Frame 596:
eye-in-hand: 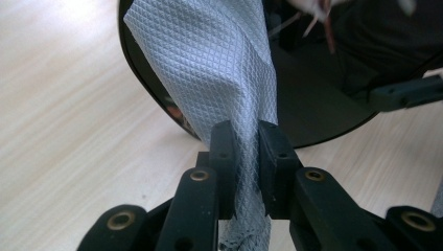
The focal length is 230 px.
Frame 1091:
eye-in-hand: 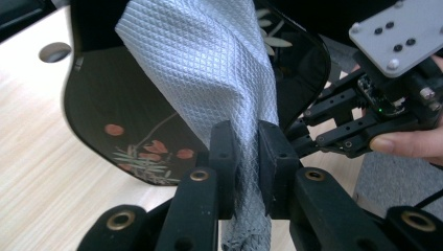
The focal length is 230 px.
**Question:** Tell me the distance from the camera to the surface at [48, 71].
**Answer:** Roughly 14.2 inches

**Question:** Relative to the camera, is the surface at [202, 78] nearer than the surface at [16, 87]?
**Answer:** Yes

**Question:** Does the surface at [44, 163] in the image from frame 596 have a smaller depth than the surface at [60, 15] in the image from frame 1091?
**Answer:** Yes

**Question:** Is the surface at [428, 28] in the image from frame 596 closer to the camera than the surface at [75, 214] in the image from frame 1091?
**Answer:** Yes

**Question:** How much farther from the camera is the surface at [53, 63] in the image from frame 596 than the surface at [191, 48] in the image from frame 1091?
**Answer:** 6.7 inches

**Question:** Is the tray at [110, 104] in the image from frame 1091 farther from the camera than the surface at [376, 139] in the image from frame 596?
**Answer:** No

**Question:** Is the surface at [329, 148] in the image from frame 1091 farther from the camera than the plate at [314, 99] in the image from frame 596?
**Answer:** Yes

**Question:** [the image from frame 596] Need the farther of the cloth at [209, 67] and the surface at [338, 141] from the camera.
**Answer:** The surface at [338, 141]

